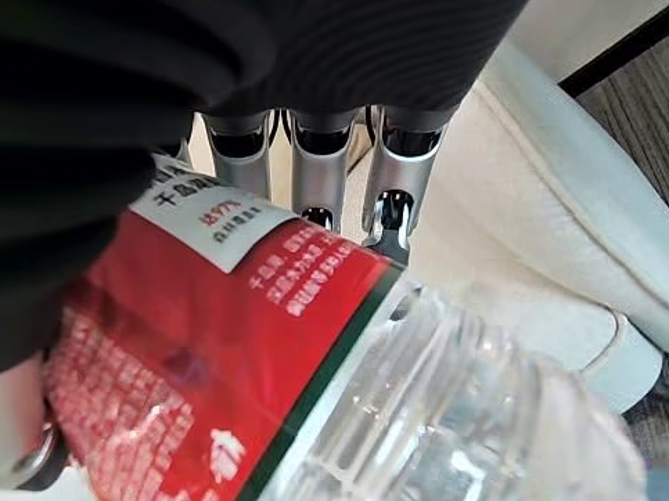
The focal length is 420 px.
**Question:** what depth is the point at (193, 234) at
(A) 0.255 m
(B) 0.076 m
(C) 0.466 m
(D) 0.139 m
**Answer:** B

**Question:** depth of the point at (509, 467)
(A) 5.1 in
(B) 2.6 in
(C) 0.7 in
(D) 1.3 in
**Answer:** B

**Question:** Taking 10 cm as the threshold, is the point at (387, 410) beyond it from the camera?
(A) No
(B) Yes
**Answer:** A

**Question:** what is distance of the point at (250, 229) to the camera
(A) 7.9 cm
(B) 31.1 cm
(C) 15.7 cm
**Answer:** A

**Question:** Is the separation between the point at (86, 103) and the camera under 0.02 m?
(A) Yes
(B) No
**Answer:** B

